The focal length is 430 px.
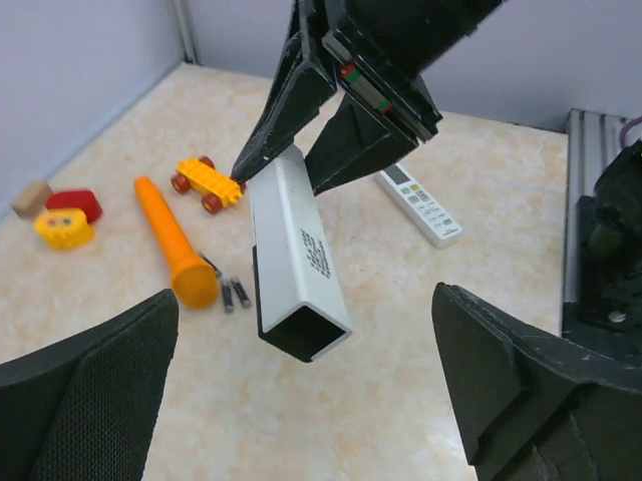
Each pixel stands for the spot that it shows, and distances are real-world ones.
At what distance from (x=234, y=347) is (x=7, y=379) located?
1.308 feet

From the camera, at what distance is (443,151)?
657 mm

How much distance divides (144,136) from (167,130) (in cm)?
3.6

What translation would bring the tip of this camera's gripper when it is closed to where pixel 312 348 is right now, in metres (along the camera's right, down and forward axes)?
(0.000, 0.022, 0.017)

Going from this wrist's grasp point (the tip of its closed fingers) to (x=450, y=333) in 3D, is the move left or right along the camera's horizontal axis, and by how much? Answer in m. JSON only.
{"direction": "right", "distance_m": 0.044}

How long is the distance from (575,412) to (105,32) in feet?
2.71

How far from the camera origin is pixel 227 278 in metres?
0.51

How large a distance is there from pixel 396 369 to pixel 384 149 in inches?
10.70

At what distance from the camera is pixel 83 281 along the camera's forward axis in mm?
512

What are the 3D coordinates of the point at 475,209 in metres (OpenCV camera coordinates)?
(0.204, -0.040, 0.577)

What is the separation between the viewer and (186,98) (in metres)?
0.77

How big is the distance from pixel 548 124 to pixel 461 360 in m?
0.75

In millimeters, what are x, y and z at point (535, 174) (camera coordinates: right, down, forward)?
(304, -93, 619)

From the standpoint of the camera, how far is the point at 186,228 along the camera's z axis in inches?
22.21

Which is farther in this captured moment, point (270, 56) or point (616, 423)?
point (270, 56)

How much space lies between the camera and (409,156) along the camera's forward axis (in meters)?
0.65

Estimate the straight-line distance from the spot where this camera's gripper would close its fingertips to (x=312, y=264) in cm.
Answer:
2.8

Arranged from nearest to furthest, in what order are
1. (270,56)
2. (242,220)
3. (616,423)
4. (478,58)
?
(616,423)
(242,220)
(478,58)
(270,56)

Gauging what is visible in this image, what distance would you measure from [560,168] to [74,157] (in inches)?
29.01

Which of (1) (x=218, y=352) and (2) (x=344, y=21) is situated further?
(1) (x=218, y=352)

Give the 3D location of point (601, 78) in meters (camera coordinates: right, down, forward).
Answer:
(0.430, -0.248, 0.668)

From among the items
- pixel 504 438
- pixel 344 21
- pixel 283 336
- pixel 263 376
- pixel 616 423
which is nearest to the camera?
pixel 616 423

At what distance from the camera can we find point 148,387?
0.12 m

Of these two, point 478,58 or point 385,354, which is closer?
point 385,354

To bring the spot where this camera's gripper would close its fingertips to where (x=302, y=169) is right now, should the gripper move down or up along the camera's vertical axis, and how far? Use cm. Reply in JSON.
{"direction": "up", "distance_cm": 6.0}

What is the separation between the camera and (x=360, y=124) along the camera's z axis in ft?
0.81

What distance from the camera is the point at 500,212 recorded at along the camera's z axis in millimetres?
572
